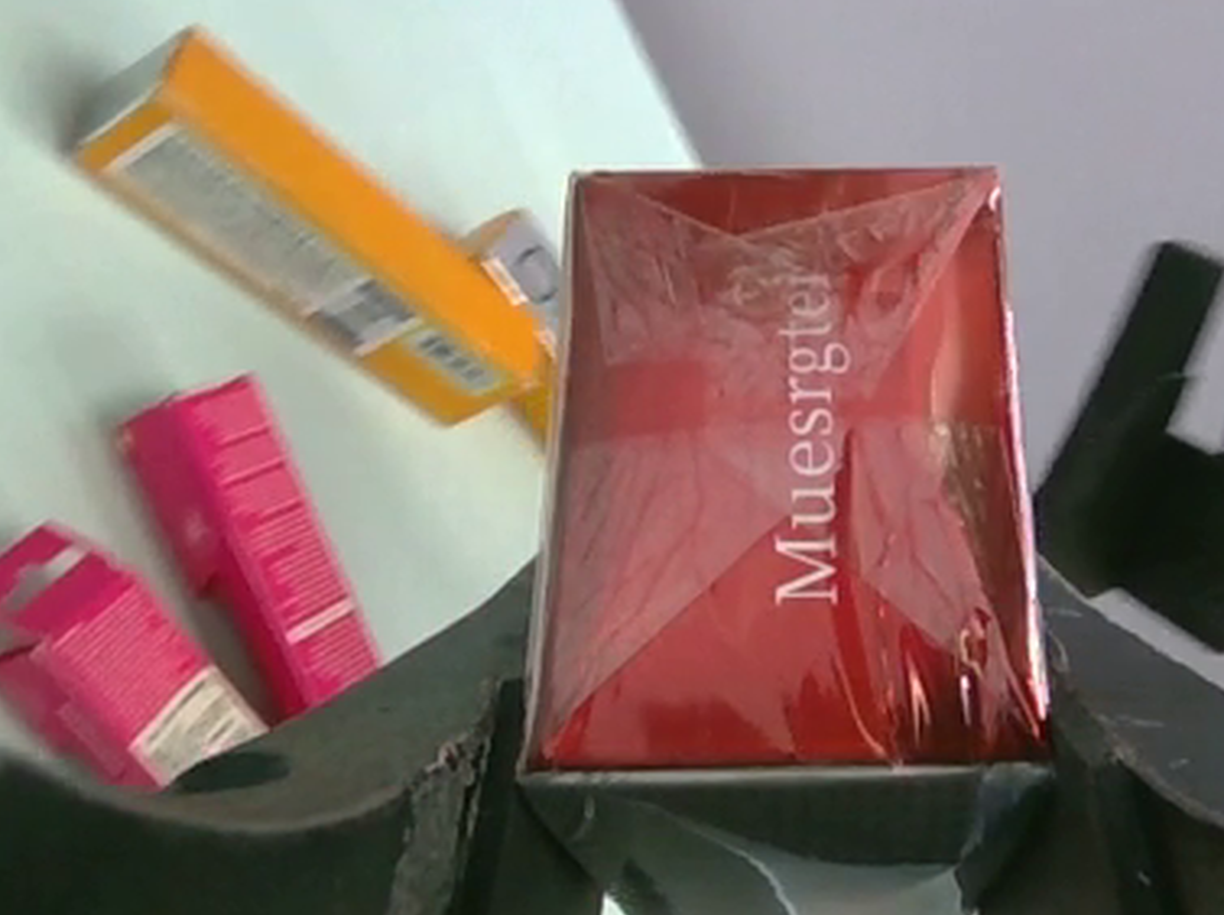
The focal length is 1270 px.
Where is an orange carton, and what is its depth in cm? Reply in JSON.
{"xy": [196, 144], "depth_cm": 43.1}
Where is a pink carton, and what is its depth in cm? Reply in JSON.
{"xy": [212, 465], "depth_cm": 40.1}
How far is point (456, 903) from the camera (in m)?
0.071
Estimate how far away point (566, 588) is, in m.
0.095
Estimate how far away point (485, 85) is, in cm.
67.3
